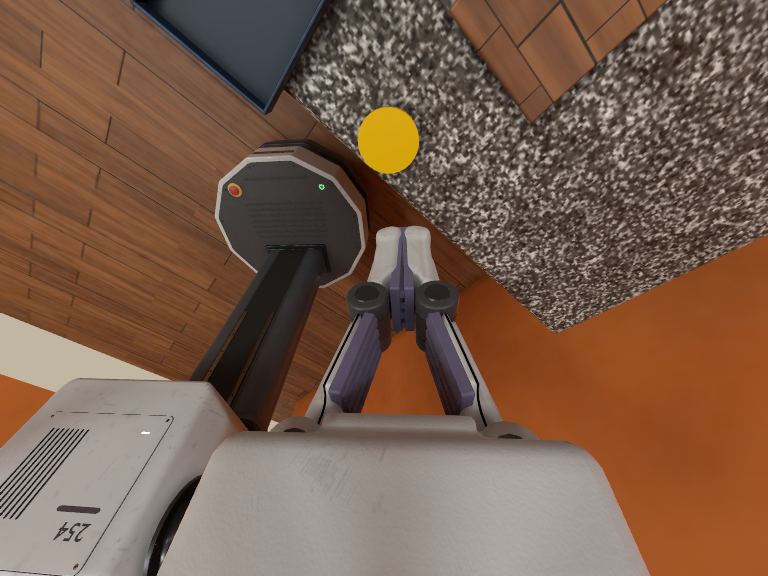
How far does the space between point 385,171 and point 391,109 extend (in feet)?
0.258

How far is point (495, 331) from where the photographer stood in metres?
1.239

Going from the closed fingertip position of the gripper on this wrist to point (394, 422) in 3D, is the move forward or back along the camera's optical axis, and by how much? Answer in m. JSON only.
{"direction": "back", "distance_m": 0.075}

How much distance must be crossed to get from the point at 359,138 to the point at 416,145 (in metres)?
0.078

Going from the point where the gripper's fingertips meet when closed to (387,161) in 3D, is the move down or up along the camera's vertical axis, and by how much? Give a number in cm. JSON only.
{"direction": "up", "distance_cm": 16.9}

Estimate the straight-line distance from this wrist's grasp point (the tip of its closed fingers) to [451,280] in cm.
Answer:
143.4

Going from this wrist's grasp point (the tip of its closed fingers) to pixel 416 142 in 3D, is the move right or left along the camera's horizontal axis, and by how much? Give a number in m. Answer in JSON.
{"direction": "right", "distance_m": 0.035}

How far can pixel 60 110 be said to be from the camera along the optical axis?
3.672 ft

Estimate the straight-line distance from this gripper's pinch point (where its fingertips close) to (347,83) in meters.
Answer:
0.343

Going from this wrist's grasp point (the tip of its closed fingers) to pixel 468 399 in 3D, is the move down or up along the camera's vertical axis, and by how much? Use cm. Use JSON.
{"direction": "down", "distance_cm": 3.9}

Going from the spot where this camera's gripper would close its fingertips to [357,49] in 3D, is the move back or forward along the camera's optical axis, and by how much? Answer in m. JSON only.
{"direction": "forward", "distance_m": 0.211}

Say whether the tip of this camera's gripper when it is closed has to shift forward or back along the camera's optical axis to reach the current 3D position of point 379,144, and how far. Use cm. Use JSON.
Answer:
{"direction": "forward", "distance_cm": 27.0}

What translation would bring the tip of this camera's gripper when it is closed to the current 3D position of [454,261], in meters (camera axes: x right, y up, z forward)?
(0.338, 0.120, 1.314)

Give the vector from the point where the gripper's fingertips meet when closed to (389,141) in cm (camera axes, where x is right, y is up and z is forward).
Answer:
(-0.1, 18.9, 26.7)

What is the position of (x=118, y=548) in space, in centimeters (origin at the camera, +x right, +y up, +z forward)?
(-29.0, -28.5, 32.2)

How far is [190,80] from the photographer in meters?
1.028

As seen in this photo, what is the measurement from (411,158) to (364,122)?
0.078m

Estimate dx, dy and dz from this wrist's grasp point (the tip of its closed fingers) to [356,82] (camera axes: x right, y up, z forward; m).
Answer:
(-0.043, 0.246, 0.232)

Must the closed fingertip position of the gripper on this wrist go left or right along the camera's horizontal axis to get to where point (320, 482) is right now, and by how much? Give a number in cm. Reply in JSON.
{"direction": "left", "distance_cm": 2.0}

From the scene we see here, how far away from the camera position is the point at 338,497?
0.155ft
